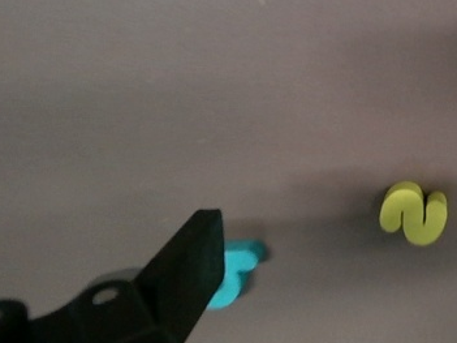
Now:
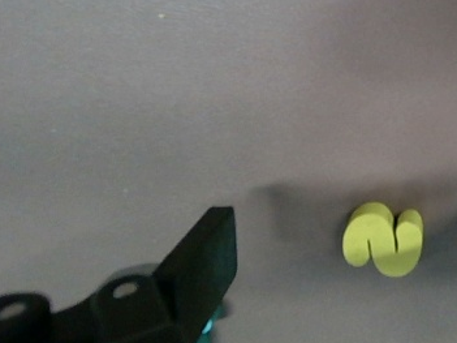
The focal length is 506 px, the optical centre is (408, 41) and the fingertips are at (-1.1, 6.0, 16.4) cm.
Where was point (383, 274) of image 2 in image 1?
[409, 241]
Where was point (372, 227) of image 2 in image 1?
[407, 201]
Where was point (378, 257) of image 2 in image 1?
[407, 227]
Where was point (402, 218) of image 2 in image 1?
[432, 197]
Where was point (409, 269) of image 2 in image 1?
[432, 240]
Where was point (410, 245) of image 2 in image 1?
[436, 220]
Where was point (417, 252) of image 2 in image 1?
[441, 227]
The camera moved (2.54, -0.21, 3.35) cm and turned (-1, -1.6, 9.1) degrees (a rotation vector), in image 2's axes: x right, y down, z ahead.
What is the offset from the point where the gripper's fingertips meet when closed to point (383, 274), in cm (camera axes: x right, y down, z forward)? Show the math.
Match in image 1: (409, 241)
Lens distortion: small
Corrected for the turn = (409, 241) rotated by (1, 1.6, -9.1) degrees = (454, 227)
Parallax in x = 454 - 383 = 71 px
Pixels from centre = 454 - 408 = 46 px
Depth = (focal length × move right - pixels from centre × move ahead) / parallax = (506 × 2.54 - 46 × 3.35) / 71 = (1285.24 - 154.1) / 71 = 1131.14 / 71 = 15.9 cm
Right of the camera = (x - centre x) × depth / focal length = (383 - 408) × 15.9 / 506 = -0.8 cm
Down from the camera = (y - centre y) × depth / focal length = (274 - 41) × 15.9 / 506 = 7.3 cm
Offset = (right, down, depth) - fingertips = (-0.8, 7.3, 15.9) - (-1.1, 6.0, 16.4) = (0.3, 1.3, -0.5) cm
Would the fingertips close on that exact spot? maybe
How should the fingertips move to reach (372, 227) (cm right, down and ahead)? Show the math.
Match in image 1: (407, 201)
Lens distortion: small
Corrected for the turn = (407, 201) rotated by (1, 1.6, -9.1) degrees = (446, 189)
Parallax in x = 446 - 372 = 74 px
Pixels from centre = 446 - 408 = 38 px
Depth = (focal length × move right - pixels from centre × move ahead) / parallax = (506 × 2.54 - 38 × 3.35) / 74 = (1285.24 - 127.3) / 74 = 1157.94 / 74 = 15.6 cm
Right of the camera = (x - centre x) × depth / focal length = (372 - 408) × 15.6 / 506 = -1.1 cm
Down from the camera = (y - centre y) × depth / focal length = (227 - 41) × 15.6 / 506 = 5.7 cm
Offset = (right, down, depth) - fingertips = (-1.1, 5.7, 15.6) - (-1.1, 6.0, 16.4) = (0.0, -0.3, -0.8) cm
Would the fingertips close on that exact spot? yes
